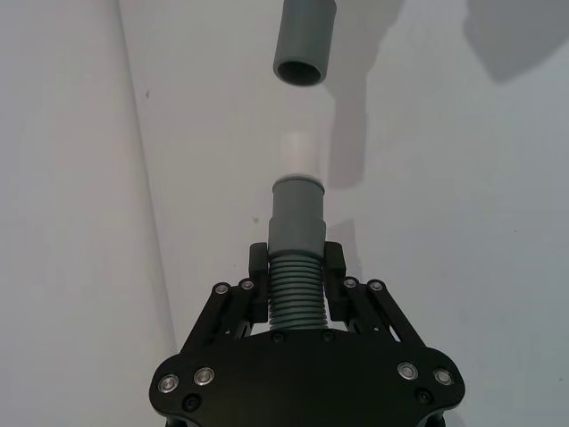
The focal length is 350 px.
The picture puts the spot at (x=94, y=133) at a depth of 46.5 cm.
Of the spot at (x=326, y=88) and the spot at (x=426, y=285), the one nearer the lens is the spot at (x=426, y=285).
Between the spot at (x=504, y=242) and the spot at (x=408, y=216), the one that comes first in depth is the spot at (x=504, y=242).
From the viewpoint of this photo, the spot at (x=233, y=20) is 36.3 cm away.
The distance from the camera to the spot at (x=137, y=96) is 45.6 cm.
